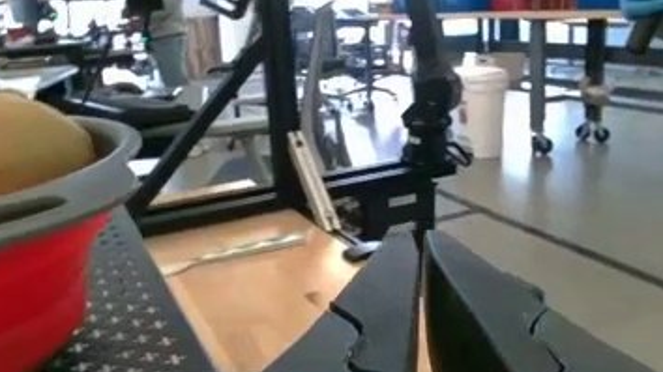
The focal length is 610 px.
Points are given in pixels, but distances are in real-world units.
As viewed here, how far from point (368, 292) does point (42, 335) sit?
18.4cm

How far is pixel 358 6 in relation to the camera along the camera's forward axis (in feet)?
17.055

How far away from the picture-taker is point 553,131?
4981 millimetres

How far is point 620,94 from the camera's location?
4.443 m

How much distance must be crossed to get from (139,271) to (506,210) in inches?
128.53

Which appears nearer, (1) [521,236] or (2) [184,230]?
(2) [184,230]

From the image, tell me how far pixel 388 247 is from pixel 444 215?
133.61 inches

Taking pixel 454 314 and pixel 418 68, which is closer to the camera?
pixel 454 314

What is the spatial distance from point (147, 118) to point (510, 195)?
2.863 meters

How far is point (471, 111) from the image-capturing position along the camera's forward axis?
13.882 feet

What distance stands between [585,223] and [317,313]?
2.881 m

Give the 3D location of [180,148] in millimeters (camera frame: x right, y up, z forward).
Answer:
(-193, 49, 789)

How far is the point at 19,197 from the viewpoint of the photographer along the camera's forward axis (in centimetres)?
17.6

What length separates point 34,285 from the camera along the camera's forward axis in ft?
0.668

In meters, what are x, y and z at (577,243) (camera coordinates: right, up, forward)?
(1.181, -0.276, 2.873)

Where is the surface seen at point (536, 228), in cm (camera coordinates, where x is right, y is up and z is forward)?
(105.8, -21.9, 309.9)

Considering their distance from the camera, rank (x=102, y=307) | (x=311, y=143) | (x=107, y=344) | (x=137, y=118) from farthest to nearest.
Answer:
(x=137, y=118) → (x=311, y=143) → (x=102, y=307) → (x=107, y=344)

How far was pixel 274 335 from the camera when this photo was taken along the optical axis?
534 mm

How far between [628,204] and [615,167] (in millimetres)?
761

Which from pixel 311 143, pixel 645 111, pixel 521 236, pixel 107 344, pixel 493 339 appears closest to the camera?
pixel 493 339

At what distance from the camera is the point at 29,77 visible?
1.361 m

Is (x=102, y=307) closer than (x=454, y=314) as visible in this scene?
No

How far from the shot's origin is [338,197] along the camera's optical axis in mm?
905
